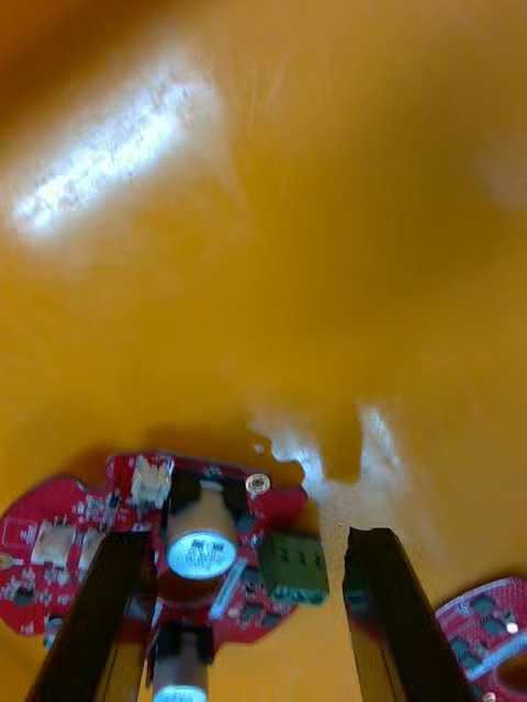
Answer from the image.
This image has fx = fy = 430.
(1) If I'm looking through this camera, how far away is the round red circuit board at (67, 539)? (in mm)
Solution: The camera is 105 mm from the round red circuit board at (67, 539).
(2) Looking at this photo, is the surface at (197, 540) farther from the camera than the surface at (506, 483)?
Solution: No.
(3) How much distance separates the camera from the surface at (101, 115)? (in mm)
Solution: The surface at (101, 115) sits about 81 mm away.
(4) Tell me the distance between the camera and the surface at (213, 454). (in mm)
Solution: Roughly 112 mm.
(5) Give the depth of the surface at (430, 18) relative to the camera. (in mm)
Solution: Roughly 74 mm.
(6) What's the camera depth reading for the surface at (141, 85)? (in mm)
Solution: Approximately 79 mm.
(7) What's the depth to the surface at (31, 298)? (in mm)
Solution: Around 97 mm.
